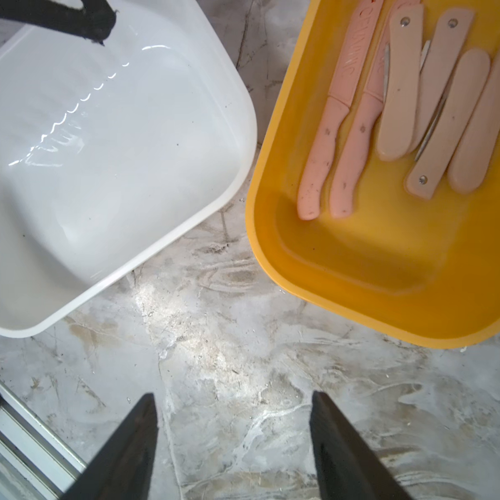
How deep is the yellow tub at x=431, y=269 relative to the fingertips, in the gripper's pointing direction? 124 mm.
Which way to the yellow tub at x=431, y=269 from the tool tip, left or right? Right.
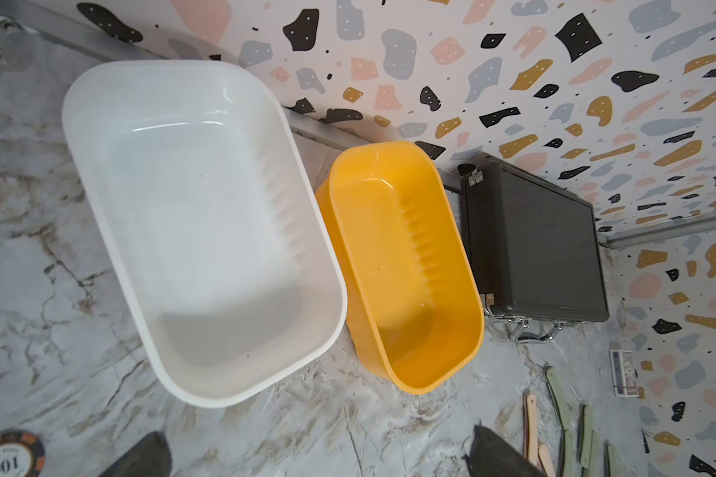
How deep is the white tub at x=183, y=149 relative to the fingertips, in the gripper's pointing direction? 245 mm.
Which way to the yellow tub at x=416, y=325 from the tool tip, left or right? Right.
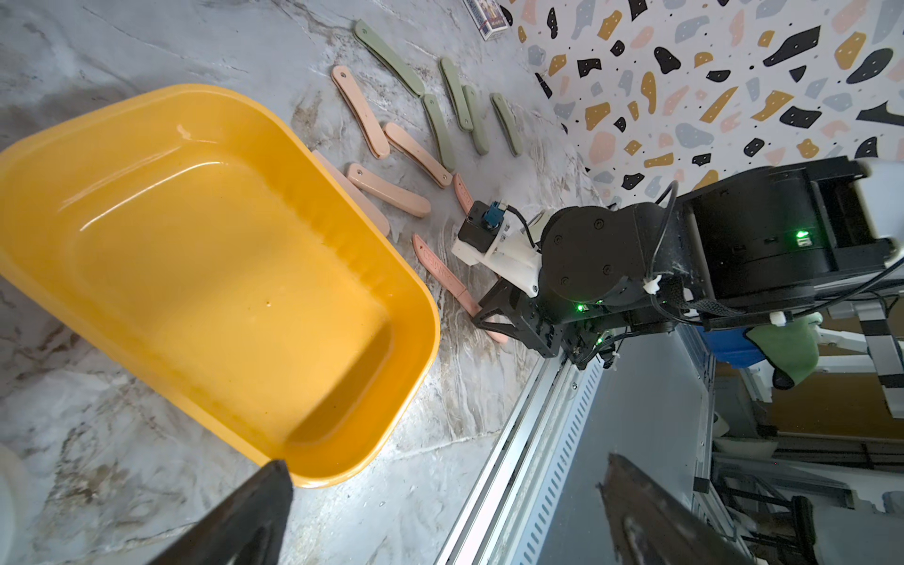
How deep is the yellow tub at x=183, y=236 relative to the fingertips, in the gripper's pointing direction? 159 mm.
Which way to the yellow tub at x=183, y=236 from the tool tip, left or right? Left.
